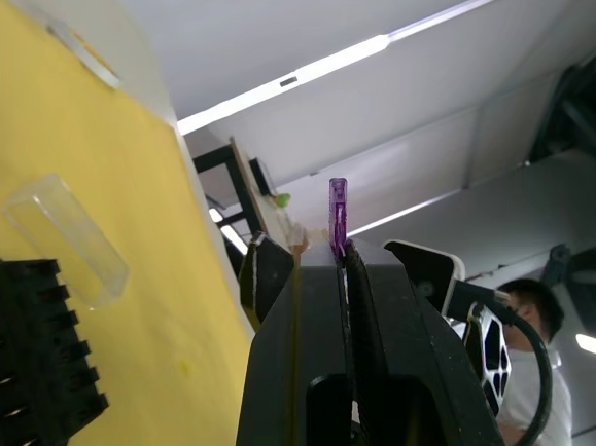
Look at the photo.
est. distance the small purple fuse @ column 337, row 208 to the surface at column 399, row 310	4 cm
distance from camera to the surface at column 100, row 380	23 cm
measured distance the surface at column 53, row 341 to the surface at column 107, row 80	33 cm
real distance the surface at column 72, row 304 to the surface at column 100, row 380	5 cm
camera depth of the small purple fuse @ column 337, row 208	10 cm
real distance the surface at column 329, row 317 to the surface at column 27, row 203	23 cm
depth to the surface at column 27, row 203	23 cm
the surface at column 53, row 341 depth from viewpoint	19 cm
